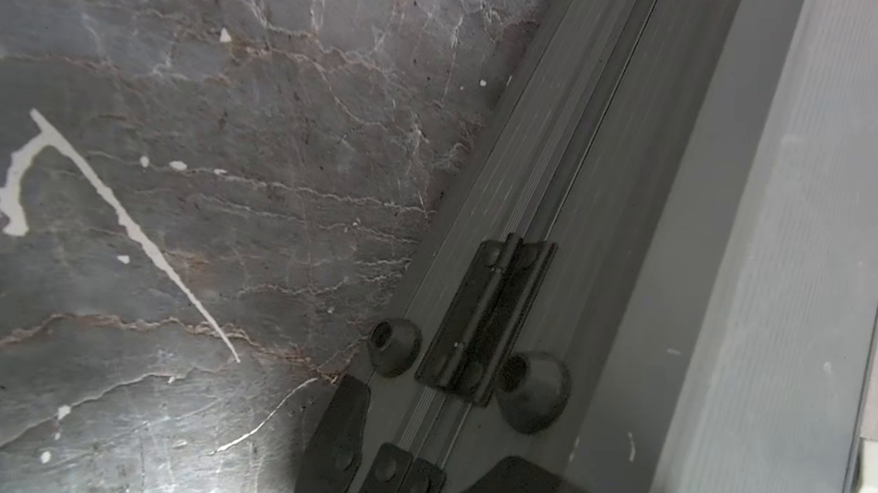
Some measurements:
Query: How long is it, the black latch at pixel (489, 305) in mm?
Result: 42 millimeters
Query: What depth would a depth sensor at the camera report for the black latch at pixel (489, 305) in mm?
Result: 123 millimeters
